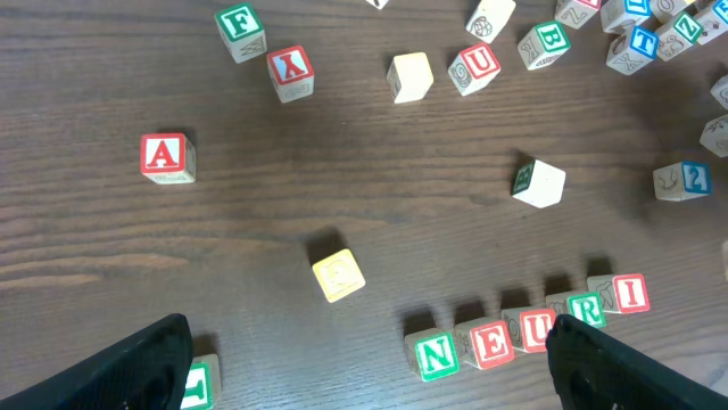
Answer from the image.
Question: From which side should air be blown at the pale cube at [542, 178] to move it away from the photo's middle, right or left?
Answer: Left

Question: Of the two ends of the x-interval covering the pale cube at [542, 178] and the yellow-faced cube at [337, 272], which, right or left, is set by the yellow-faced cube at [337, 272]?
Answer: Left

